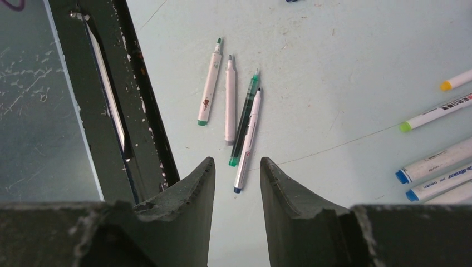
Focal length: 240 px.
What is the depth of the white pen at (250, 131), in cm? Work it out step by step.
Physical size ≈ 13.2 cm
Endpoints: (236, 193), (260, 88)
Size in pixels = √((260 − 236)² + (193 − 88)²) = 108 px
Distance from the camera = focal length × physical size ÷ size in pixels = 240 × 13.2 ÷ 108 = 29.3 cm
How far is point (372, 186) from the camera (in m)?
0.259
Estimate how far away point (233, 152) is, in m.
0.299
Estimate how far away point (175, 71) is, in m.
0.328
